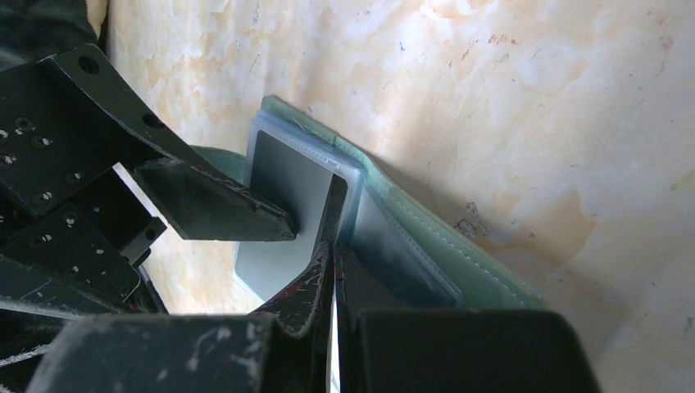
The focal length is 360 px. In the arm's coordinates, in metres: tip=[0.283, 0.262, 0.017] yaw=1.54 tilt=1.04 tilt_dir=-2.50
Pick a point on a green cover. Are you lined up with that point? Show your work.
Green cover: pixel (443, 237)
Spot straight below the gripper: (351, 244)
Error right in the image ~ 0.048 m
Error up in the image ~ 0.012 m
Image right, in the arm's axes = (cos(yaw), sin(yaw)) = (cos(1.54), sin(1.54)) = (0.031, 1.000)
Image up, in the arm's axes = (-sin(yaw), cos(yaw)) = (-1.000, 0.031)
Move = error right * image right + error up * image up = 0.048 * (0.031, 1.000) + 0.012 * (-1.000, 0.031) = (-0.011, 0.048) m
New position = tip + move = (0.283, 0.262) + (-0.011, 0.048) = (0.272, 0.310) m
Length of the move = sqrt((-0.011)**2 + 0.048**2) = 0.049 m
Lined up (within 0.02 m)? 0.049 >= 0.02, so no
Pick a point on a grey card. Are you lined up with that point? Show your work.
Grey card: pixel (279, 197)
Spot straight below the gripper: (351, 244)
Error right in the image ~ -0.033 m
Error up in the image ~ 0.019 m
Image right, in the arm's axes = (cos(yaw), sin(yaw)) = (cos(1.54), sin(1.54)) = (0.031, 1.000)
Image up, in the arm's axes = (-sin(yaw), cos(yaw)) = (-1.000, 0.031)
Move = error right * image right + error up * image up = -0.033 * (0.031, 1.000) + 0.019 * (-1.000, 0.031) = (-0.020, -0.032) m
New position = tip + move = (0.283, 0.262) + (-0.020, -0.032) = (0.263, 0.230) m
Length of the move = sqrt((-0.020)**2 + (-0.032)**2) = 0.038 m
Lined up (within 0.02 m)? 0.038 >= 0.02, so no
